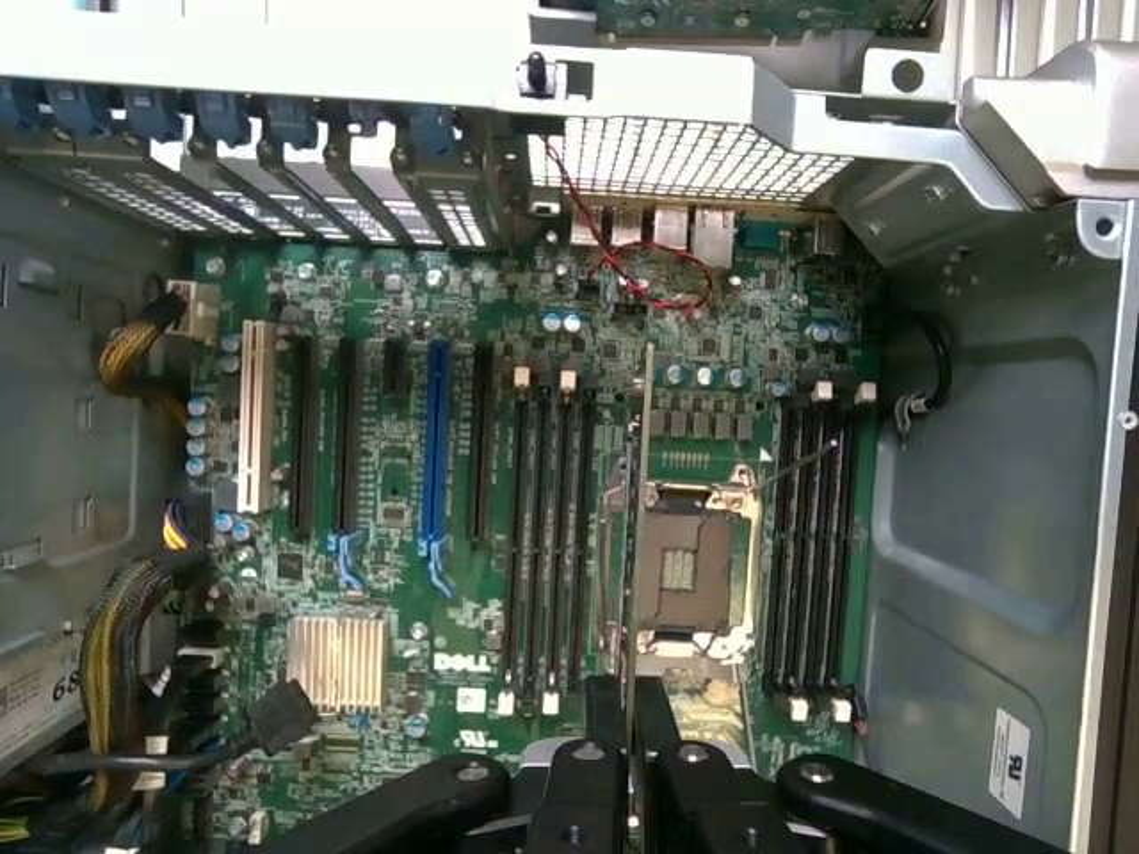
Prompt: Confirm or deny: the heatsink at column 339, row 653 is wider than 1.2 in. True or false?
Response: True

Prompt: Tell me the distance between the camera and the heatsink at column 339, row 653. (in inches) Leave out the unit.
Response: 12.8

